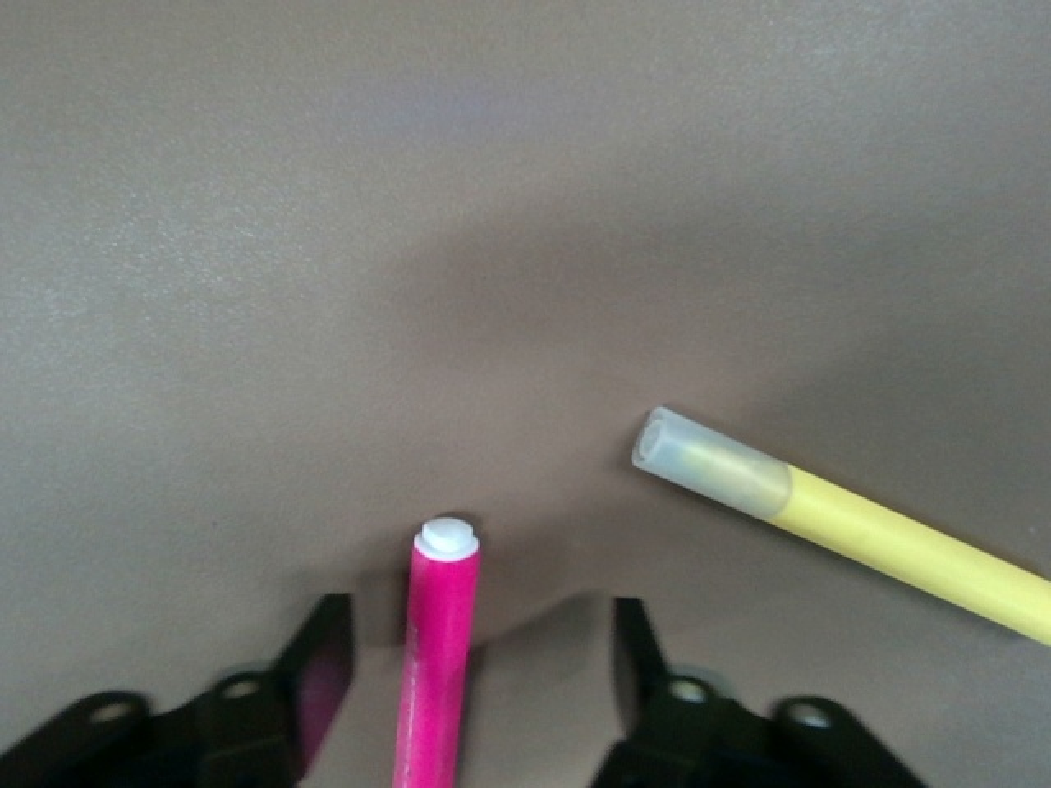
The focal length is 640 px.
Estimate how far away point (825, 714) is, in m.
0.102
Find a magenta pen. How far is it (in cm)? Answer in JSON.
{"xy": [444, 570], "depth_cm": 14.7}
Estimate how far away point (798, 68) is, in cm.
14.3
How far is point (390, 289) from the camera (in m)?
0.147
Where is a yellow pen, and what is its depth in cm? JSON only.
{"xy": [683, 452], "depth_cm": 15.2}
